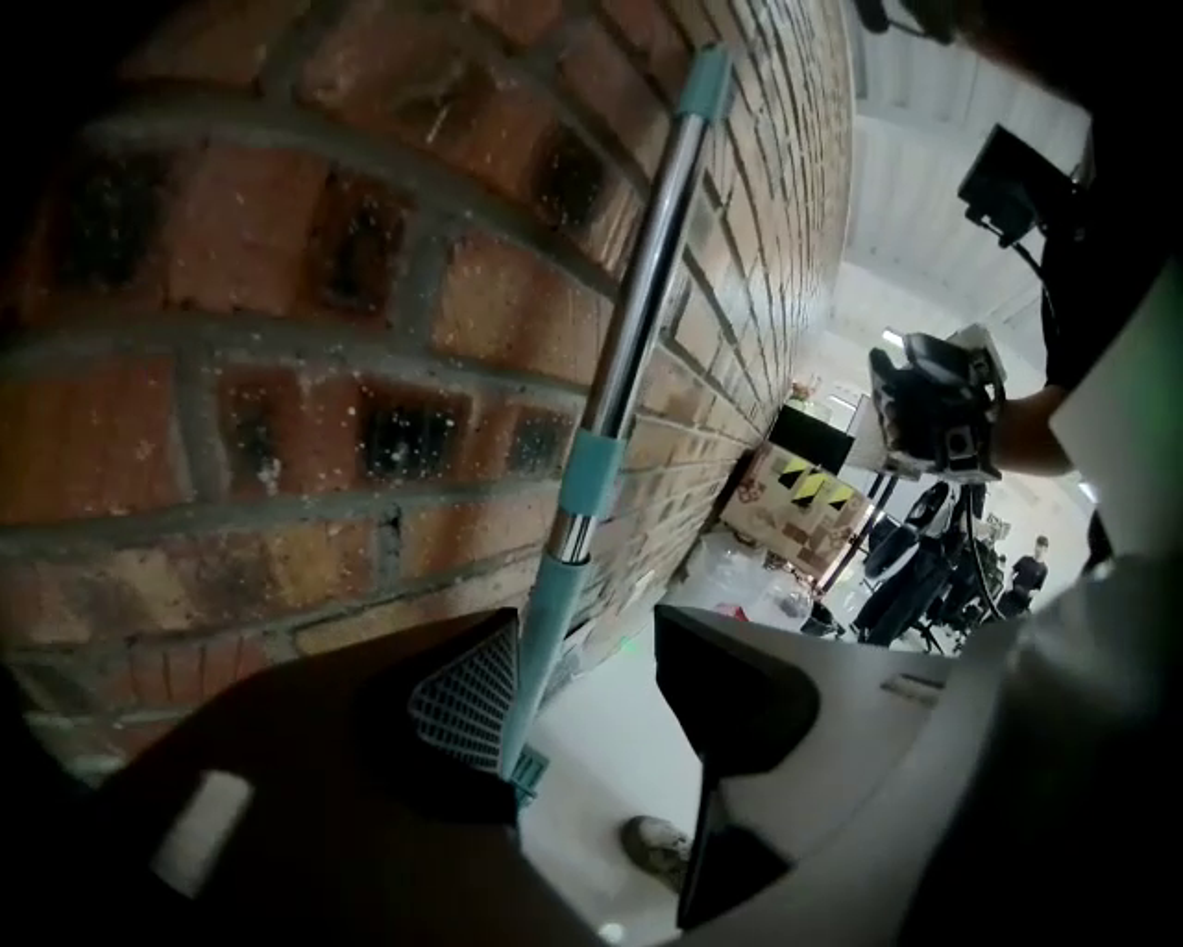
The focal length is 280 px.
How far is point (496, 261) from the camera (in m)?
0.090
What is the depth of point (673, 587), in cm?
110.2
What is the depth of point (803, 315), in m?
0.717
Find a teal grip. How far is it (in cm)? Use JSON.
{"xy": [588, 478], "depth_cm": 13.0}
